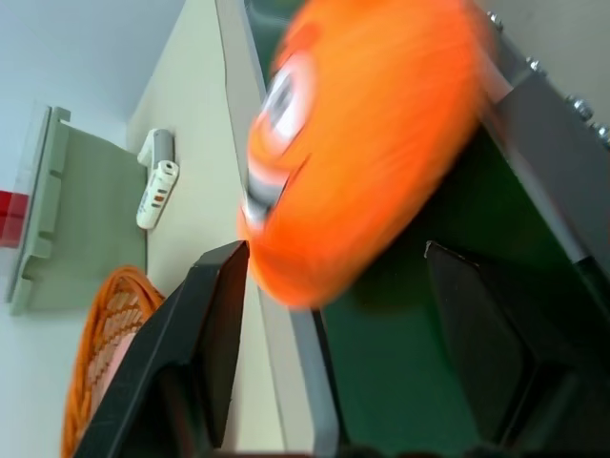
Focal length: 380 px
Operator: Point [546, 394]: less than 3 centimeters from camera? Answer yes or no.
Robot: no
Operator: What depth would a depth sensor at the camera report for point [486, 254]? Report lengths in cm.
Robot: 8.9
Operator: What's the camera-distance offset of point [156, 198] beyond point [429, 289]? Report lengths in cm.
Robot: 37.2
